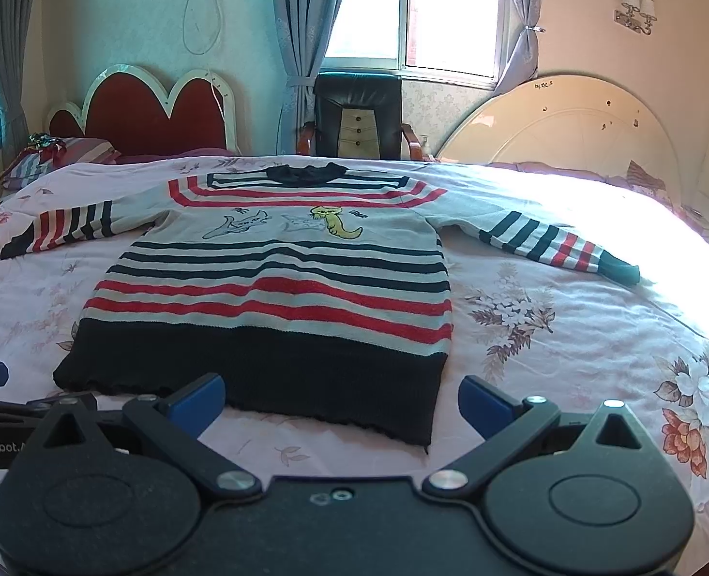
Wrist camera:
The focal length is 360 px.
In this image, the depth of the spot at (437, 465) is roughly 0.23 m.
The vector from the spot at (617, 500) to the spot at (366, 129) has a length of 1.85 m.
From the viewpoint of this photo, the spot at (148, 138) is 1.72 m away.
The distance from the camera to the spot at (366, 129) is 1.69 m.
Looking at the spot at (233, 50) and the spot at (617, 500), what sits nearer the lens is the spot at (617, 500).
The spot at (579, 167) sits 1.79 m from the camera.
